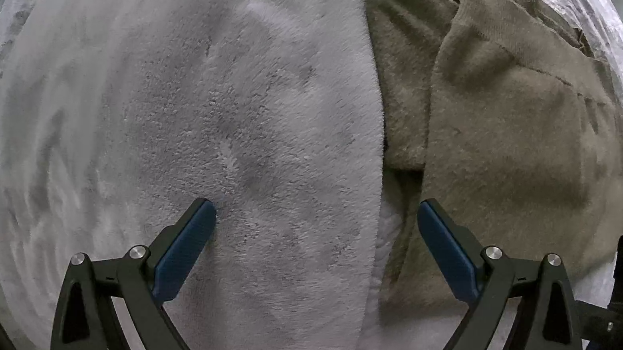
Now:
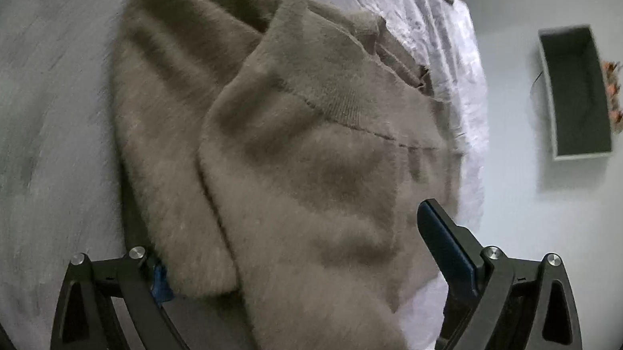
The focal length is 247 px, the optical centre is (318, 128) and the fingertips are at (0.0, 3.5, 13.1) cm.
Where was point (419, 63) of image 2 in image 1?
[573, 27]
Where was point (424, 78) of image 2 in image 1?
[581, 39]
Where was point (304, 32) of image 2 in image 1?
[483, 1]
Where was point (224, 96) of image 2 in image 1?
[446, 42]
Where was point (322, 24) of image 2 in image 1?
out of view
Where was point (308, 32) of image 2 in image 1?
[486, 1]
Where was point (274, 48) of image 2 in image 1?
[469, 11]
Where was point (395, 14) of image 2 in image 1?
out of view
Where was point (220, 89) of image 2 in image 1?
[442, 39]
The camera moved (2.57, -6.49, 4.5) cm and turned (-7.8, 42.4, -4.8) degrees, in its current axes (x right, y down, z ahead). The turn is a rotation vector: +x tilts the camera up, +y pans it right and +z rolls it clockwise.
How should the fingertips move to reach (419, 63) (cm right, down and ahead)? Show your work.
Match in image 1: (573, 27)
Lens distortion: too large to triangulate
Estimated depth: about 30.5 cm
Right of the camera: about 13.7 cm
Down from the camera: about -8.8 cm
From the fingertips = (right, down, depth) - fingertips = (13.7, -8.8, 30.5) - (0.0, 3.5, 13.1) = (13.7, -12.3, 17.4) cm
Between the fingers? no
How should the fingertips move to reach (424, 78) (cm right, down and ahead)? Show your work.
Match in image 1: (581, 39)
Lens distortion: too large to triangulate
Estimated depth: about 31.0 cm
Right of the camera: about 14.5 cm
Down from the camera: about -6.8 cm
From the fingertips = (right, down, depth) - fingertips = (14.5, -6.8, 31.0) - (0.0, 3.5, 13.1) = (14.5, -10.3, 17.9) cm
Between the fingers? no
